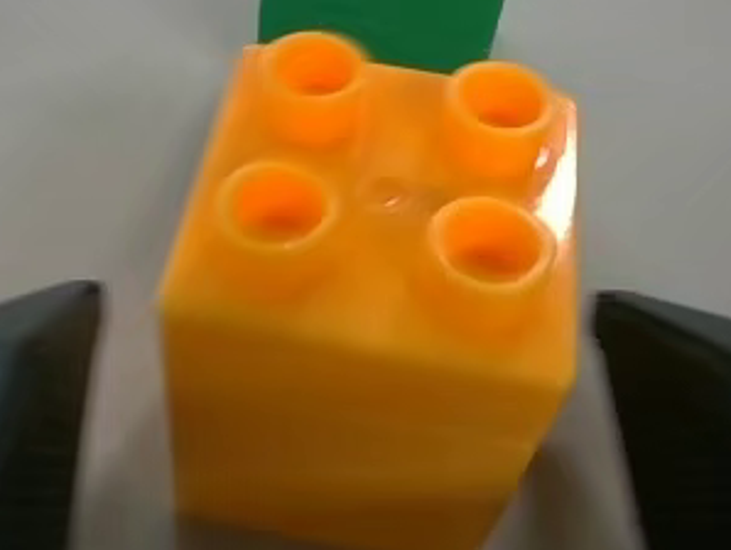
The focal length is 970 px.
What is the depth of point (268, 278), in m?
0.08
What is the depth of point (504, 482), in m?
0.09
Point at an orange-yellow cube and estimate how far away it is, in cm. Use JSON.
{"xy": [371, 278], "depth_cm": 8.0}
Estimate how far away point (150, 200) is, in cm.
12.6
